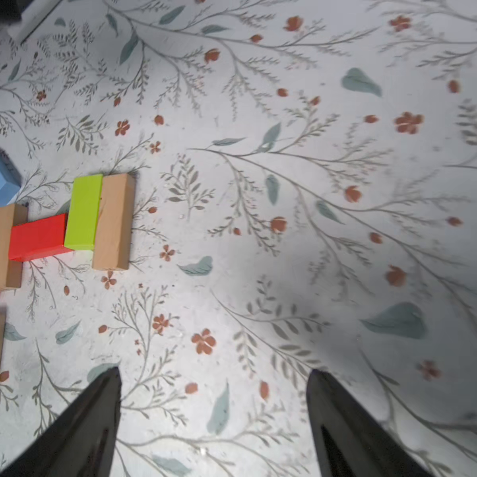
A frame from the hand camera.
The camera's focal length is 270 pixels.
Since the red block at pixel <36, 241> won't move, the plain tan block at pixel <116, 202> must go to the left in the image to meet it.
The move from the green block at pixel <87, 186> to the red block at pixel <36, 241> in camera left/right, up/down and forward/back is 44 millimetres to the left, 44 millimetres down and 0 millimetres back.
